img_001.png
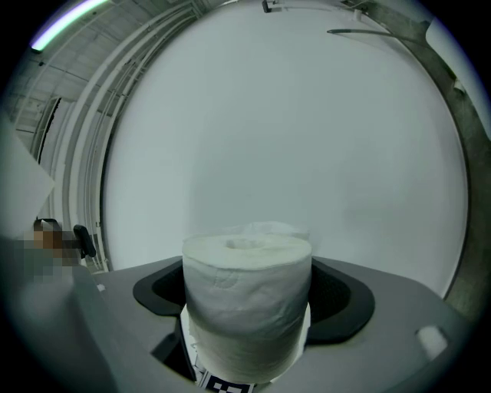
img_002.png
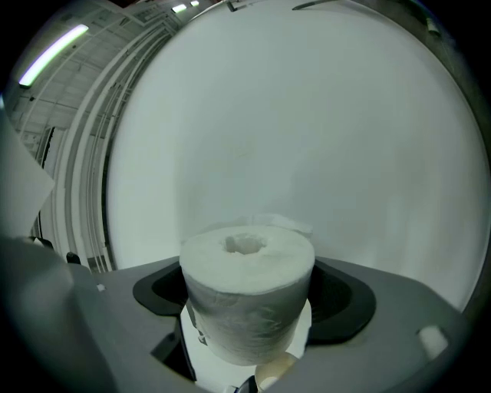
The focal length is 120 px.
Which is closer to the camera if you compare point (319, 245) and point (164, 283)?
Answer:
point (164, 283)
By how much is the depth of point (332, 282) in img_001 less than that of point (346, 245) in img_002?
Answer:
78 millimetres
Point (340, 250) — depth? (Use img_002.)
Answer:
124 millimetres
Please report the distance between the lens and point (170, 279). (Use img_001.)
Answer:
49 millimetres
